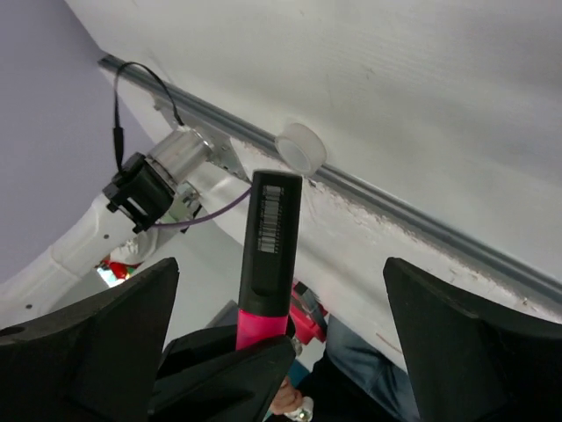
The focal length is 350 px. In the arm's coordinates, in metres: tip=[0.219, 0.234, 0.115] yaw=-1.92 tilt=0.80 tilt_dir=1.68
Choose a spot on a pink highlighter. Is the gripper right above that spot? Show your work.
Pink highlighter: at (272, 226)
Spot straight below the gripper: (441, 94)
Offset right in the picture ≈ -0.017 m
Offset up in the picture ≈ -0.004 m
Picture right, in the arm's axes = (cos(yaw), sin(yaw)) = (cos(-1.92), sin(-1.92)) = (-0.342, -0.940)
Picture up, in the arm's axes = (-sin(yaw), cos(yaw)) = (0.940, -0.342)
Move = offset right * picture right + offset up * picture up = -0.017 * (-0.342, -0.940) + (-0.004) * (0.940, -0.342) = (0.002, 0.017) m
Goal = tip + move = (0.219, 0.234) + (0.002, 0.017) = (0.221, 0.251) m
Distance to move = sqrt(0.002^2 + 0.017^2) = 0.017 m
Lined up (within 0.02 m)? 0.017 < 0.02, so yes
